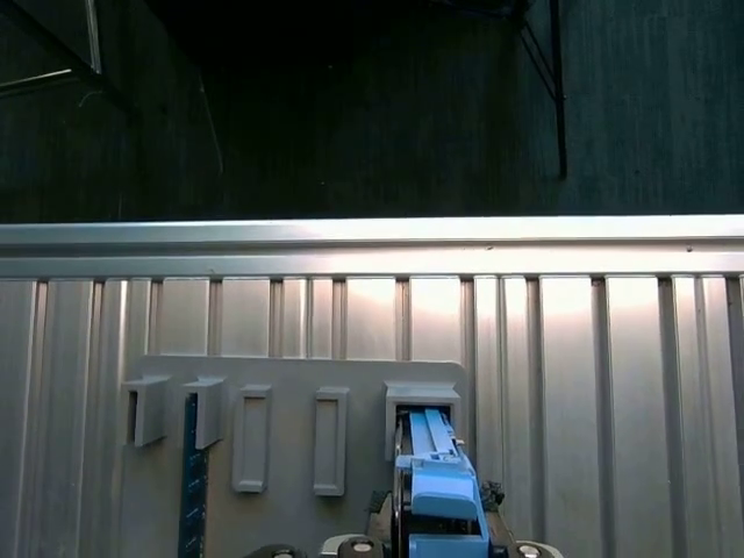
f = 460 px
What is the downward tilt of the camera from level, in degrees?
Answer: 88
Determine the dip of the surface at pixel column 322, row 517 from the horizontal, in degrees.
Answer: 1
